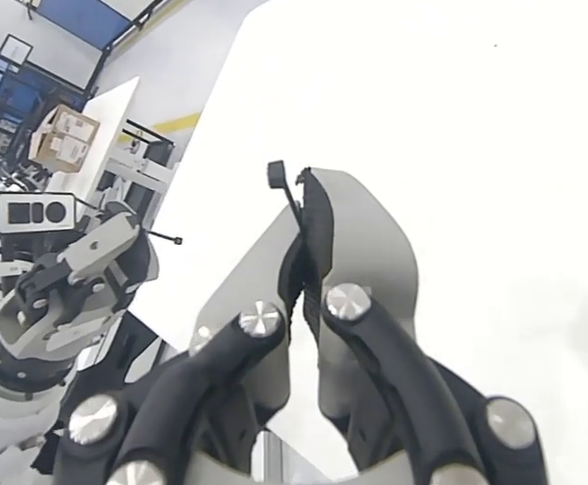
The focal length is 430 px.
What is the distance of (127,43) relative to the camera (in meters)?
4.42

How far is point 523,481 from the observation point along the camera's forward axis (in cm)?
6.5

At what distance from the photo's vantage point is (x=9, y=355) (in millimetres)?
323

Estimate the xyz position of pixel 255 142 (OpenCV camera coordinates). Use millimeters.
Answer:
(-50, -143, 583)

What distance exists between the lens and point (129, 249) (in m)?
0.30

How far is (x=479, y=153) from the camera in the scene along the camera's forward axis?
1.021 ft

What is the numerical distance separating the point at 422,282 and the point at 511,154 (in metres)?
0.12

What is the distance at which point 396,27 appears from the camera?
16.85 inches

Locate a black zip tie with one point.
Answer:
(279, 174)

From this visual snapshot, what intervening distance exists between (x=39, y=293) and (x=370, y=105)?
1.076ft

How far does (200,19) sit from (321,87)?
307.7 cm

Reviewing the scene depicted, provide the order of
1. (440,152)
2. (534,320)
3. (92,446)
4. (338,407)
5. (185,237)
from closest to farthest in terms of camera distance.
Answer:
1. (92,446)
2. (338,407)
3. (534,320)
4. (440,152)
5. (185,237)

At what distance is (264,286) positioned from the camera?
99 mm

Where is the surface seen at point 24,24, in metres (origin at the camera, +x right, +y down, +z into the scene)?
(-2.515, -2.093, 4.054)

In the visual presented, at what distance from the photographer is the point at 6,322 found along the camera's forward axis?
311 mm

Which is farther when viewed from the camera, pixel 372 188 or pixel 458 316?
pixel 372 188

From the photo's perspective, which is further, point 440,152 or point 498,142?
point 440,152

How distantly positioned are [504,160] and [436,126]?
7.7 centimetres
